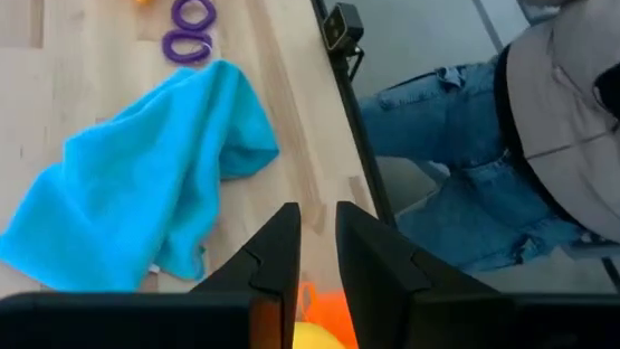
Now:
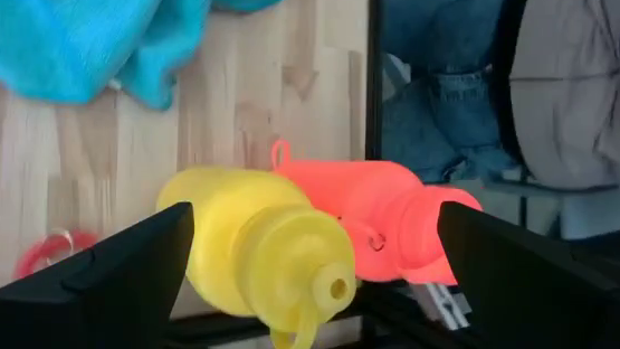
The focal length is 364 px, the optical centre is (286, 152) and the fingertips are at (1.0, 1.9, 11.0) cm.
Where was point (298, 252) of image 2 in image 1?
out of view
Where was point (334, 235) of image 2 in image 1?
out of view
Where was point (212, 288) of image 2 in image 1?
out of view
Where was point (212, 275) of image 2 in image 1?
out of view
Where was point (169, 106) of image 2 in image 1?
[202, 274]
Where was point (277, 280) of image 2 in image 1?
out of view
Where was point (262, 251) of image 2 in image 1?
out of view
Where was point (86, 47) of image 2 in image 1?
[128, 249]
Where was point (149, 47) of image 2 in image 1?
[177, 231]
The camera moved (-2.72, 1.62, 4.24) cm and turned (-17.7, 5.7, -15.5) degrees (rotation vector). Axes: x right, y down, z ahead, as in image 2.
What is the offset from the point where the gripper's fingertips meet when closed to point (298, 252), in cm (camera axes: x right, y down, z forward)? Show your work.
In image 1: out of view, so can't triangulate
Depth by eye: about 13.2 cm
Right of the camera = (x - centre x) * depth / focal length = (298 - 286) * 13.2 / 364 = 0.4 cm
Down from the camera = (y - centre y) * depth / focal length = (252 - 152) * 13.2 / 364 = 3.6 cm
From the fingertips = (right, down, depth) - fingertips = (0.4, 3.6, 13.2) - (1.0, 1.9, 11.0) = (-0.6, 1.7, 2.2) cm
If I closed now, would that point be between the fingertips? no
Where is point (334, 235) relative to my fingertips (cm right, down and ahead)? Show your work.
In image 1: out of view, so can't triangulate
Depth by eye: about 14.2 cm
Right of the camera = (x - centre x) * depth / focal length = (334 - 286) * 14.2 / 364 = 1.9 cm
Down from the camera = (y - centre y) * depth / focal length = (235 - 152) * 14.2 / 364 = 3.2 cm
From the fingertips = (right, down, depth) - fingertips = (1.9, 3.2, 14.2) - (1.0, 1.9, 11.0) = (0.9, 1.3, 3.2) cm
If I closed now, would that point be between the fingertips? no
